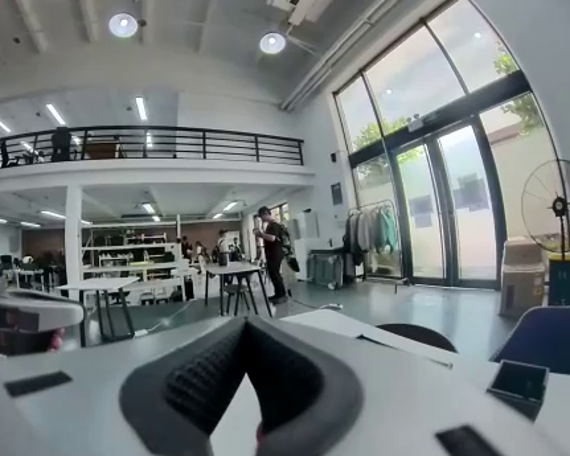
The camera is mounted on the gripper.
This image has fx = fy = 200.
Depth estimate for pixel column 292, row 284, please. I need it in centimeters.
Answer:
Close to 458 centimetres.
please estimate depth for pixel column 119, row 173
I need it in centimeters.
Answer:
It's about 279 centimetres away.
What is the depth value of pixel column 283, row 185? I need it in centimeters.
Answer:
Estimated at 467 centimetres.
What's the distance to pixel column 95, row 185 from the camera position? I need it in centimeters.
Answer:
Its depth is about 261 centimetres.
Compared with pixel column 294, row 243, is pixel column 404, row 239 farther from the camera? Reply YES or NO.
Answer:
NO.
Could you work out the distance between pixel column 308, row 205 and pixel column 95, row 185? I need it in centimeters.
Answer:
Best guess: 490 centimetres.
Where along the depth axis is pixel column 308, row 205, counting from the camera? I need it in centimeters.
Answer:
The camera is 532 centimetres from pixel column 308, row 205.
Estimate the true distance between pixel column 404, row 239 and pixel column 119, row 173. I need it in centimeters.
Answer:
It comes to 539 centimetres.
